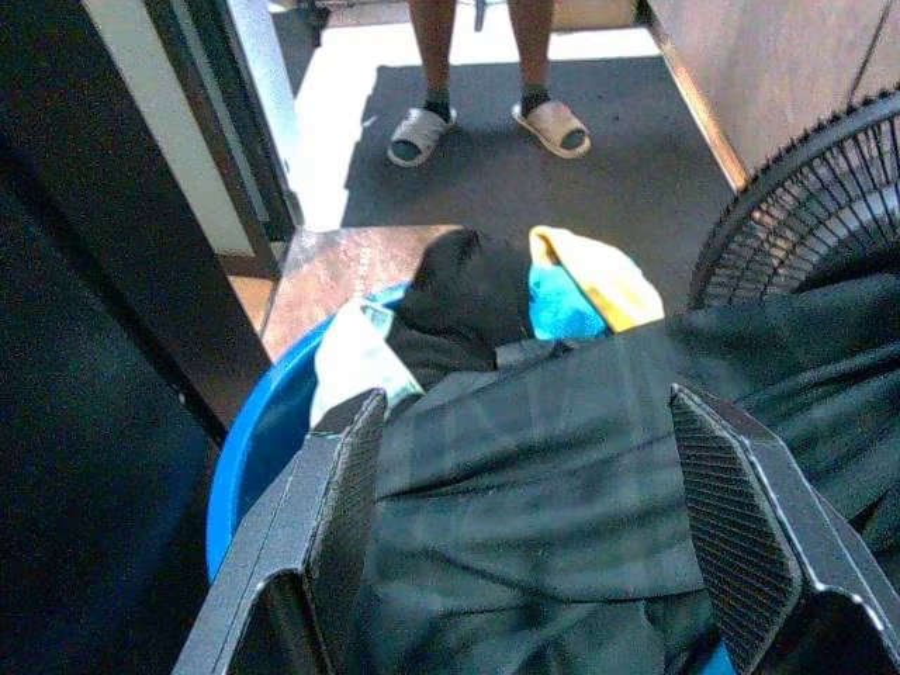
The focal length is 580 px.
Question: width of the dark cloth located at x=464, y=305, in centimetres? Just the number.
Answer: 8.1

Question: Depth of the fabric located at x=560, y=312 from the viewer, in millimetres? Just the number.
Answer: 375

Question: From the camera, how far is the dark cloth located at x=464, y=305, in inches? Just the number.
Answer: 14.6

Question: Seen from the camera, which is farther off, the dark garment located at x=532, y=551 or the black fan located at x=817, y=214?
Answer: black fan

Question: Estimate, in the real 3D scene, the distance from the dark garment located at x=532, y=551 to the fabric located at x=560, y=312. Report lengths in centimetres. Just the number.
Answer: 16.8

